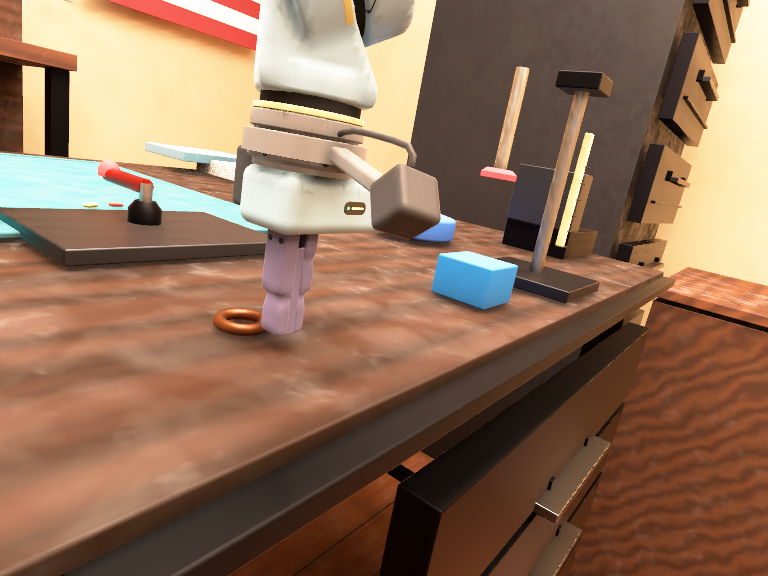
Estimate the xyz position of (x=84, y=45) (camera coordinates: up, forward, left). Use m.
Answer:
(1.074, 2.218, 1.327)

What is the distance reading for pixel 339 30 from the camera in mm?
247

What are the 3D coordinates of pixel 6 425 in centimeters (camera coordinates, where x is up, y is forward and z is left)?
(-5.4, 19.6, 14.7)

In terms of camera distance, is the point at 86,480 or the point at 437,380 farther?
the point at 437,380

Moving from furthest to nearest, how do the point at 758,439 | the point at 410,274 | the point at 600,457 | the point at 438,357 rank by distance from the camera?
the point at 758,439 → the point at 600,457 → the point at 410,274 → the point at 438,357

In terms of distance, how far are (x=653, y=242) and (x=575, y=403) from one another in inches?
48.09

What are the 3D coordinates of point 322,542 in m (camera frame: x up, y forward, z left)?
(-0.654, 1.286, 0.158)

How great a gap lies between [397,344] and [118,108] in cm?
258.0

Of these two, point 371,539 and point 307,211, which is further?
point 371,539

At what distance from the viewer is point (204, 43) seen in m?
2.637

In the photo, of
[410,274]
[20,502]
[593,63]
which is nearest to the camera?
[20,502]

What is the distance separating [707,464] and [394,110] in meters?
2.148

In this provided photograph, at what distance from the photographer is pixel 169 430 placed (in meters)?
0.211

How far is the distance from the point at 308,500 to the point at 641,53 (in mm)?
1393

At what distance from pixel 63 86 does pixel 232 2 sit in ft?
4.647

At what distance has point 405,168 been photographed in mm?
214

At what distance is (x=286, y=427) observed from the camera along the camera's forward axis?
228 millimetres

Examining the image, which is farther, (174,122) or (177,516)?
(174,122)

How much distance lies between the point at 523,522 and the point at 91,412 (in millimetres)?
443

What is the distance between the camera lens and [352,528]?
1.351 meters

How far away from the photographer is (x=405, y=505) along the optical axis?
0.329m

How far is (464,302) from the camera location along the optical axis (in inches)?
18.88

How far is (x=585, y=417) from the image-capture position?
61.8 centimetres
